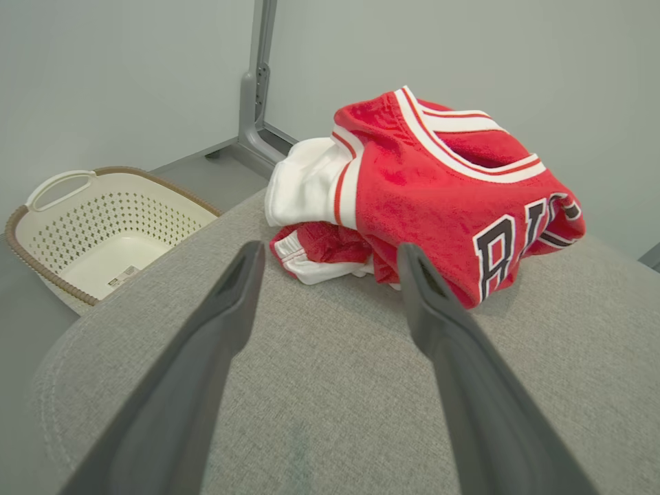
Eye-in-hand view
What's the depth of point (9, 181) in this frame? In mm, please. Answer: 456 mm
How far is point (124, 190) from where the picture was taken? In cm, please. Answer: 59.5 cm
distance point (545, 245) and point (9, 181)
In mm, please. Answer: 660 mm
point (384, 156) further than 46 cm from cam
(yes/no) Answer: No
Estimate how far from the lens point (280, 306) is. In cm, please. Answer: 23.4 cm
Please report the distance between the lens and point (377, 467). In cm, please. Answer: 18.5 cm
